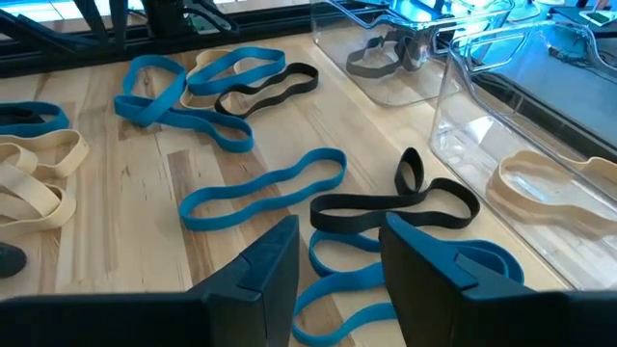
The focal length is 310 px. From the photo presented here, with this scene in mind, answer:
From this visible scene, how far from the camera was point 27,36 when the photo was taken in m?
0.38

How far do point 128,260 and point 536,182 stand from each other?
367mm

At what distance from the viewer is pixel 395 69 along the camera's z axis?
0.38m

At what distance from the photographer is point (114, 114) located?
35.4cm

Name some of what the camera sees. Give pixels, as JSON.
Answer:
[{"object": "black band", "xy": [395, 204]}]

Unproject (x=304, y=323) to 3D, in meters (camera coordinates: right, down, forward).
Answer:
(-0.007, 0.100, 0.208)

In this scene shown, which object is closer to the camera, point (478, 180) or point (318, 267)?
point (318, 267)

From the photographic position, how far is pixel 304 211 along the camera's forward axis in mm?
270

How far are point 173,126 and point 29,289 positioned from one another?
18.8cm

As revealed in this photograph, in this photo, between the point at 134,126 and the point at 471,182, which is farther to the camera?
the point at 134,126

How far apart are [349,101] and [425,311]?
0.34m

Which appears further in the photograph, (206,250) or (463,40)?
(463,40)

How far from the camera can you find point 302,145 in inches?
12.99

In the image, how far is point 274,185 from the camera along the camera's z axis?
11.36 inches

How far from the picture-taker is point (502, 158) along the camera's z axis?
305 mm

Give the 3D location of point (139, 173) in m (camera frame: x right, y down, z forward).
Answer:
(-0.164, 0.000, 0.292)

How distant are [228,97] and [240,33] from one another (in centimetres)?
17.6

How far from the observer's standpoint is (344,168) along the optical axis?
293mm
